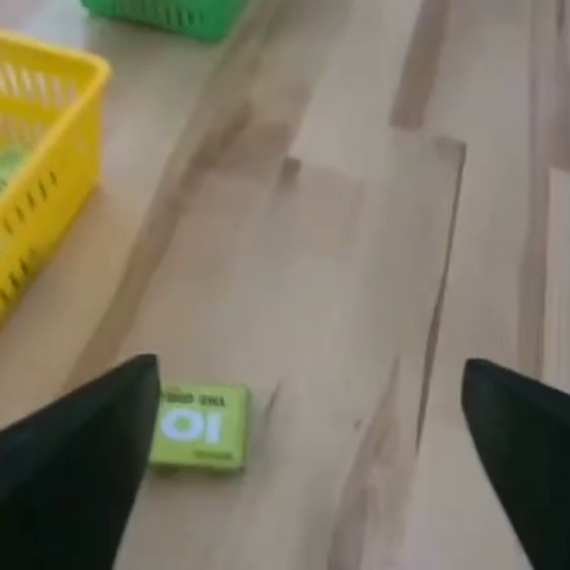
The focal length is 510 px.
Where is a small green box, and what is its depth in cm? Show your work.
Location: (201, 428)
Edges: (196, 467), (204, 385)
Span in pixels = √((204 - 196)² + (467 - 385)²) = 82 px
True span ≈ 2.7 cm
Depth = focal length × true span / span in pixels = 510 × 2.7 / 82 = 16.8 cm
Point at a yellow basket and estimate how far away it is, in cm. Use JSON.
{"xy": [56, 95], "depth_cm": 21.8}
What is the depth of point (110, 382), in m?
0.092
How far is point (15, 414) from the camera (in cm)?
18.4
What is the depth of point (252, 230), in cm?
23.5
